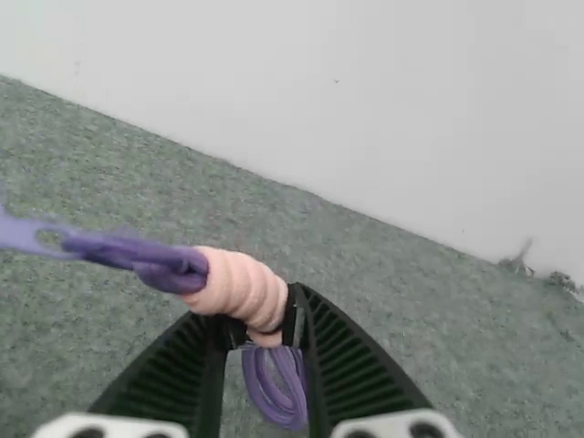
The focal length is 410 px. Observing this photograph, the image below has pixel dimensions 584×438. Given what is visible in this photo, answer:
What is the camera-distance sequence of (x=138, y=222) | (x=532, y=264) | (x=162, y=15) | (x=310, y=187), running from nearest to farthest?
(x=138, y=222) < (x=162, y=15) < (x=310, y=187) < (x=532, y=264)

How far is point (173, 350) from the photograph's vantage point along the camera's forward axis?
0.301 feet

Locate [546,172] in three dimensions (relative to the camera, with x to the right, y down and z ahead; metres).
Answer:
(0.290, -0.056, 0.488)

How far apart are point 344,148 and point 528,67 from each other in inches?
7.78

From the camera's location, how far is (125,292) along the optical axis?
27.2 cm

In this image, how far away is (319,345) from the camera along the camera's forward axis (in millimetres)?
99

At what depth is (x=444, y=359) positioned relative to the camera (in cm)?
35.2

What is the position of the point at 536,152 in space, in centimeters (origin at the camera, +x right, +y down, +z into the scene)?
(26.8, -7.6, 47.1)

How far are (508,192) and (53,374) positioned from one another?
1.623 ft

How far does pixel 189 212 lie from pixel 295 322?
0.860 feet

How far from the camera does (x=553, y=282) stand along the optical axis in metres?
0.529

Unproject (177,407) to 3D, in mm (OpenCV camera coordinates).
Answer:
(-24, 37, 81)

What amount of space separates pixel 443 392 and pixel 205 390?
0.946 ft

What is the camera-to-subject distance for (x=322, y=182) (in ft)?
1.549

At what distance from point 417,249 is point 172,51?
32.4cm

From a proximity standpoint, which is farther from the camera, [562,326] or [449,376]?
[562,326]

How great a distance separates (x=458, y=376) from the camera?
34.3 centimetres

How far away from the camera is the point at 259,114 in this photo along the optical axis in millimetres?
438

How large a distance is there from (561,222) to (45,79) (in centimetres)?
61.5

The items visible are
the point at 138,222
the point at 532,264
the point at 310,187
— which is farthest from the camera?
the point at 532,264

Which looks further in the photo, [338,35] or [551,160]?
[551,160]

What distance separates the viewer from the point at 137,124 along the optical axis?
0.405 meters
